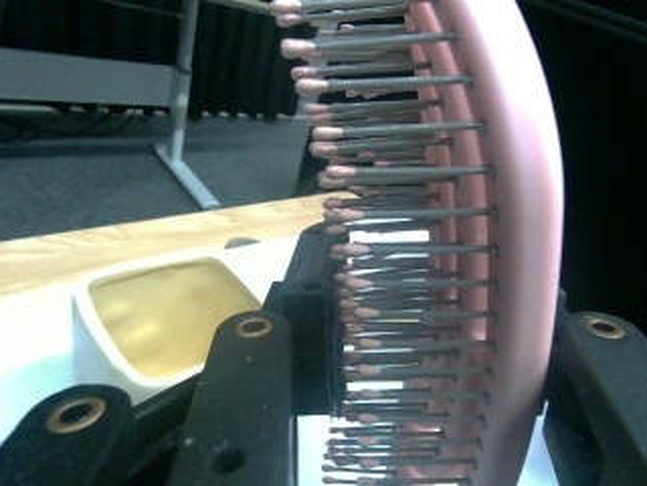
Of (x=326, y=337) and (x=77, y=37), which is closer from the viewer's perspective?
(x=326, y=337)

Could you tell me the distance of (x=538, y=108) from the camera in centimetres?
6.1

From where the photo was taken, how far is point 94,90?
1555 millimetres

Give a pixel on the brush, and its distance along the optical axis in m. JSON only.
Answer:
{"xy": [500, 233], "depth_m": 0.065}

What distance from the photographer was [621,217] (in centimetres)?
93.9

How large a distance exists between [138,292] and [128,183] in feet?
5.090

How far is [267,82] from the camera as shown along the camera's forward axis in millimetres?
2401

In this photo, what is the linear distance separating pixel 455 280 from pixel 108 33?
191.9 centimetres

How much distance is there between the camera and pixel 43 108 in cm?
191.7

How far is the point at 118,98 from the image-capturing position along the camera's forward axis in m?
1.613

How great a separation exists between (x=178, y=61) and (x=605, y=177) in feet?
4.663

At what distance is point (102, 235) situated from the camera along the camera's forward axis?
1.500 feet

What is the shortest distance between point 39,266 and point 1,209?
1199 mm

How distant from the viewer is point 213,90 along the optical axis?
2.233 meters

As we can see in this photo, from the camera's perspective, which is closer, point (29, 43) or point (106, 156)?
point (29, 43)

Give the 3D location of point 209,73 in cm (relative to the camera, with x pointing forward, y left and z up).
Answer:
(216.8, 54.4, 81.4)

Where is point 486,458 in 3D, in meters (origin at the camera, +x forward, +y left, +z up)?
(0.074, -0.029, -0.038)

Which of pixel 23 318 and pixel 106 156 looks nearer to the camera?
pixel 23 318
